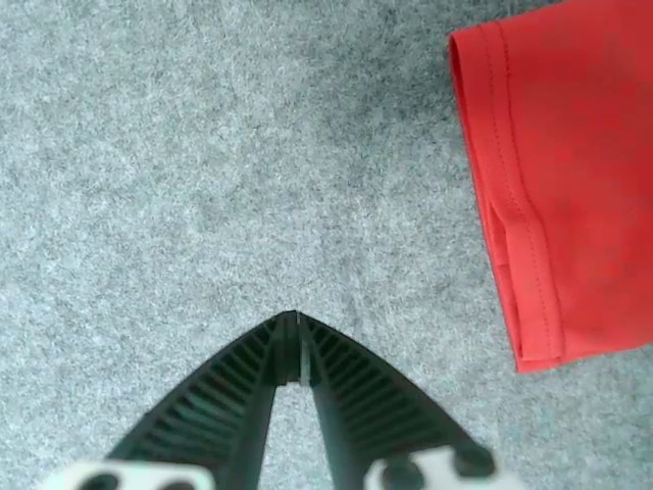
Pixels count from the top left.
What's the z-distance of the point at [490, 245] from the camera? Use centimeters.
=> 20.4 cm
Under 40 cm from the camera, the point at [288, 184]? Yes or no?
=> Yes
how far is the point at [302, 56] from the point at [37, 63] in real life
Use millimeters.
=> 127 mm
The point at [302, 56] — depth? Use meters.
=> 0.197 m
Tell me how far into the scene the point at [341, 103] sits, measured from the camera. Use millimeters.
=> 200 mm
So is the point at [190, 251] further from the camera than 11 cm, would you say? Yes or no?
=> Yes
